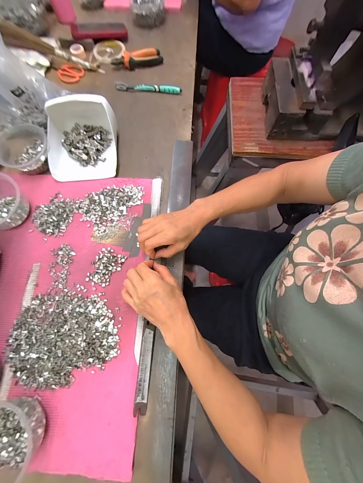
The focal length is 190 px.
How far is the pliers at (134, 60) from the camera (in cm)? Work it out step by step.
Edges: (111, 63), (162, 56)
Real size across the line of sight ~ 15.5 cm
Apparent size = sqrt((162 - 111)**2 + (63 - 56)**2) = 51 px
Depth = focal length * real size / apparent size = 190 * 15.5 / 51 = 57.7 cm
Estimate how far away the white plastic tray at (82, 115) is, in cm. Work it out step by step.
Edges: (81, 94), (81, 181)
Real size across the line of sight ~ 19.8 cm
Apparent size = 181 - 94 = 87 px
Depth = focal length * real size / apparent size = 190 * 19.8 / 87 = 43.2 cm
